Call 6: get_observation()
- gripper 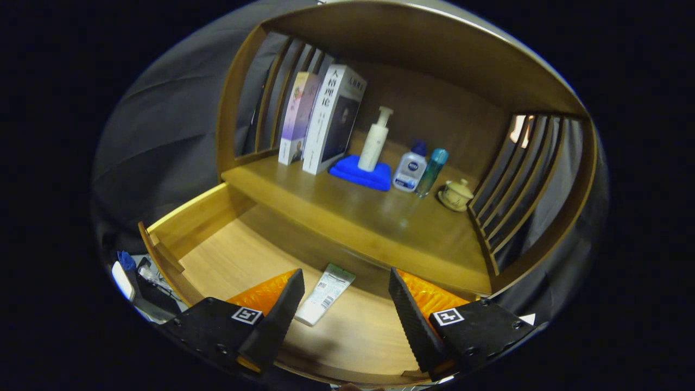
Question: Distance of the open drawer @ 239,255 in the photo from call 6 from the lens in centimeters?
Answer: 25.6

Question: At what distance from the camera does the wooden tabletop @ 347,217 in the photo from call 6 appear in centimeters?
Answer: 25.9

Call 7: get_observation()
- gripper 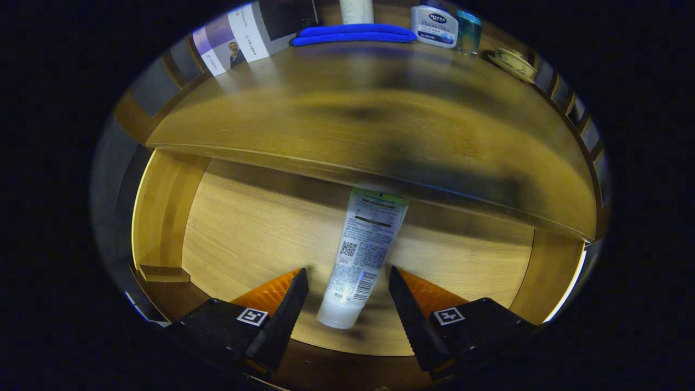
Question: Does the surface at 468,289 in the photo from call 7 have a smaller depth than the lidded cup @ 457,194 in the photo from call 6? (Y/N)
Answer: Y

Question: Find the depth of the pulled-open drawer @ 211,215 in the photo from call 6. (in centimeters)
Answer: 24.6

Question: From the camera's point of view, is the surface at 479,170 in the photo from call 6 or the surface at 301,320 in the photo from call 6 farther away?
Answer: surface at 479,170 in the photo from call 6

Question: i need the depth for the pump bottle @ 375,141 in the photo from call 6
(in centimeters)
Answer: 31.9

